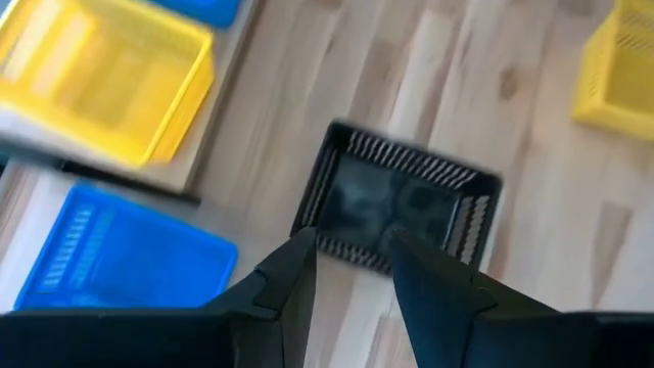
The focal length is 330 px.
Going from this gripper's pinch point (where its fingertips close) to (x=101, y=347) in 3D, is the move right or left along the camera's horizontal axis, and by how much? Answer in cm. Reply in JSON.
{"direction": "left", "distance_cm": 3.4}

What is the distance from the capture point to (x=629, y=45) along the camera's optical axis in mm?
346

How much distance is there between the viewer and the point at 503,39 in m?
0.356

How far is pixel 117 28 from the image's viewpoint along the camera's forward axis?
11.88 inches

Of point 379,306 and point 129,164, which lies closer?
point 129,164

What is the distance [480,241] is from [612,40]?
228mm

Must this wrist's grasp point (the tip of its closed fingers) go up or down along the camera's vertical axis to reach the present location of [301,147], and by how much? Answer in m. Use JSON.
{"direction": "up", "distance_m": 0.060}

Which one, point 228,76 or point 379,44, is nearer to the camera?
point 228,76

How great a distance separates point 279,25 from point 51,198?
0.298 metres

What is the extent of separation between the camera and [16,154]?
0.154 metres

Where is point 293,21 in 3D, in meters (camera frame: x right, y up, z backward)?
(-0.039, 0.180, -0.359)

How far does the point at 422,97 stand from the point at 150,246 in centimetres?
31.6

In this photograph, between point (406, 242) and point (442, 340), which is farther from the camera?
point (406, 242)

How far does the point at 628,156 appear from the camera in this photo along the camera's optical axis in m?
0.339

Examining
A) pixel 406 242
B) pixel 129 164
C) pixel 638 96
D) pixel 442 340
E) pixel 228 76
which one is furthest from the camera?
pixel 638 96

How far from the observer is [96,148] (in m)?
0.239

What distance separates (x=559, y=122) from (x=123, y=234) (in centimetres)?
46.2

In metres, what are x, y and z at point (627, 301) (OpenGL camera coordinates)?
(0.293, -0.112, -0.322)

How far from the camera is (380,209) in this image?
33.1cm

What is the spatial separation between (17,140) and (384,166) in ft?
0.885

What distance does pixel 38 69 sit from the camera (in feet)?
0.928

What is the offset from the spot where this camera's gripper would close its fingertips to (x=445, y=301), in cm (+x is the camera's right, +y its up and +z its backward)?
(1.4, -0.5, 4.1)

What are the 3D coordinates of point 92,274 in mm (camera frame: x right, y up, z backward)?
(-233, -86, -322)

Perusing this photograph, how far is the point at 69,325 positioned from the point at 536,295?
382 mm

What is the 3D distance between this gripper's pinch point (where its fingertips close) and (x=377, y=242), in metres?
0.223

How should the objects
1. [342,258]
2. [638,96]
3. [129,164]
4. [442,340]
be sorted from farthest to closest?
[638,96]
[342,258]
[129,164]
[442,340]

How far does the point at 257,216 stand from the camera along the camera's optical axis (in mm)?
332
